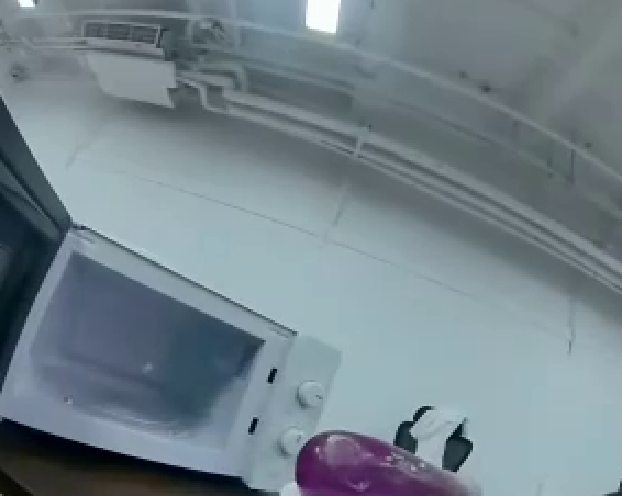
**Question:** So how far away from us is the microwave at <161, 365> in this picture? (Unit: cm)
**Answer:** around 58.0 centimeters

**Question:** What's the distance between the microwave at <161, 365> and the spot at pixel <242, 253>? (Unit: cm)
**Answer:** around 205.3 centimeters

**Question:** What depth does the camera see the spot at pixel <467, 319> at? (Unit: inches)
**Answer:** around 97.4 inches

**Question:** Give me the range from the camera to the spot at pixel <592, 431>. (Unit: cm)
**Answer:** around 208.1 centimeters

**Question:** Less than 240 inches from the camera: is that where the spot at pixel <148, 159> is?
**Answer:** yes

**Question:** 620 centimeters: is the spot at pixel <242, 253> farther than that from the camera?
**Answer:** no

